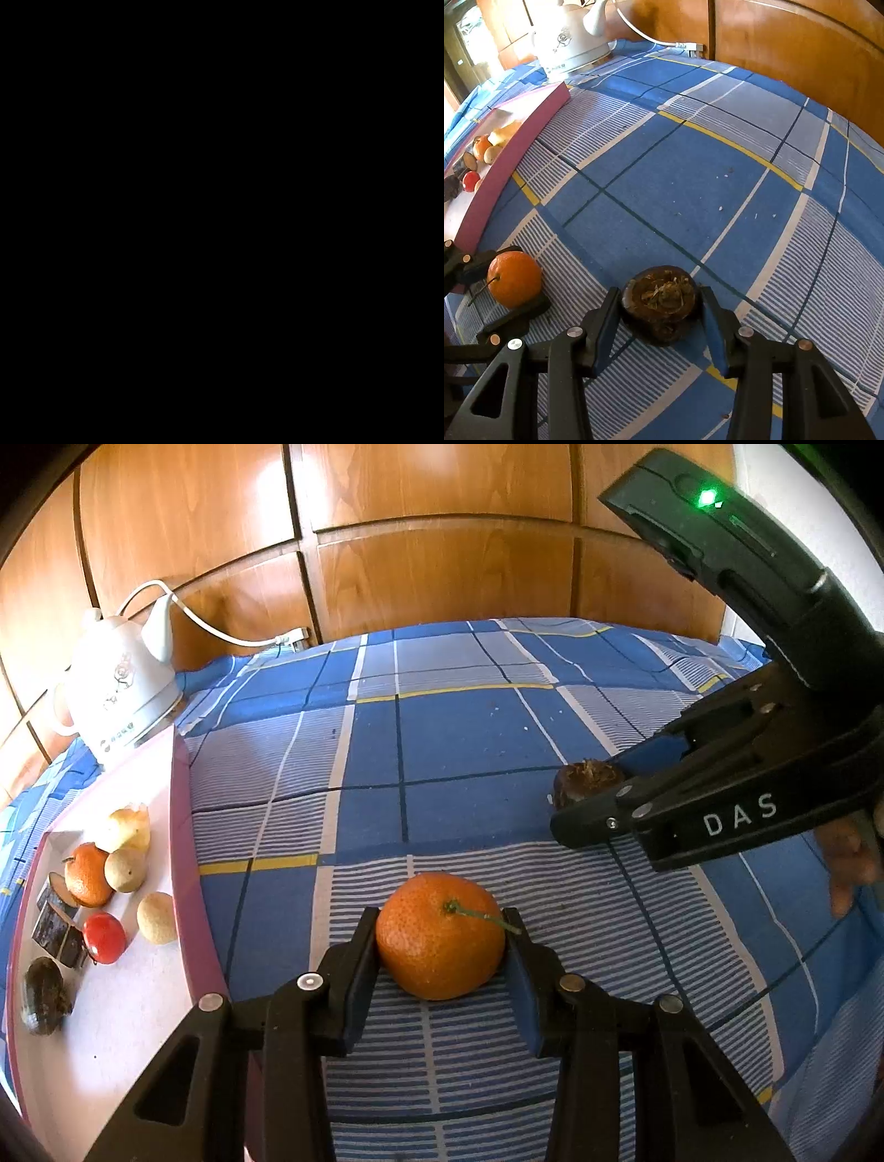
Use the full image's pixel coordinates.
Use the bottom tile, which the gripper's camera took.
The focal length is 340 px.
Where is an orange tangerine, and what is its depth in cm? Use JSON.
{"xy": [441, 935], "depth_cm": 8.9}
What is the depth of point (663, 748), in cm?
13.6
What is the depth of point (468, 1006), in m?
0.102
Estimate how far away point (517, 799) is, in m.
0.171
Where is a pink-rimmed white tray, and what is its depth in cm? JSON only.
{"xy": [183, 831], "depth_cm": 14.4}
